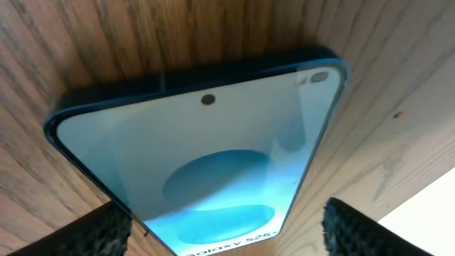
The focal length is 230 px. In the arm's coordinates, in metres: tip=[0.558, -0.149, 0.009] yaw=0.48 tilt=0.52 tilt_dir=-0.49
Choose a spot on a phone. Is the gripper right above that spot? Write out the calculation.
Phone: at (192, 141)
Where the gripper would land: (223, 200)
Offset right in the picture: about -0.008 m
Offset up in the picture: about 0.043 m
Picture right, in the arm's axes = (cos(yaw), sin(yaw)) = (cos(0.48), sin(0.48)) = (0.887, 0.462)
Picture up, in the arm's axes = (-sin(yaw), cos(yaw)) = (-0.462, 0.887)
Move = offset right * picture right + offset up * picture up = -0.008 * (0.887, 0.462) + 0.043 * (-0.462, 0.887) = (-0.027, 0.034) m
Target = tip + move = (0.558, -0.149) + (-0.027, 0.034) = (0.531, -0.115) m
Distance to move = sqrt((-0.027)^2 + 0.034^2) = 0.043 m
Lined up (within 0.02 m)? 0.043 >= 0.02, so no
